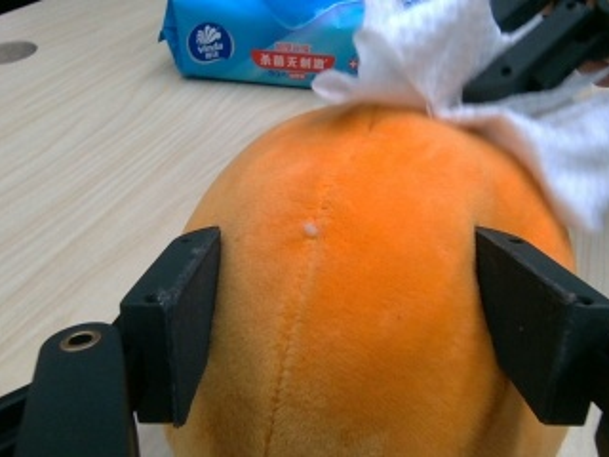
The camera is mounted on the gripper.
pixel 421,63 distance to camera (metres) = 0.12
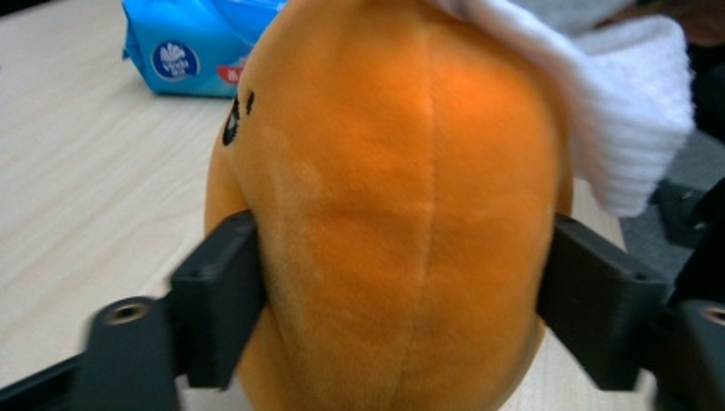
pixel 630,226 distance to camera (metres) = 1.10
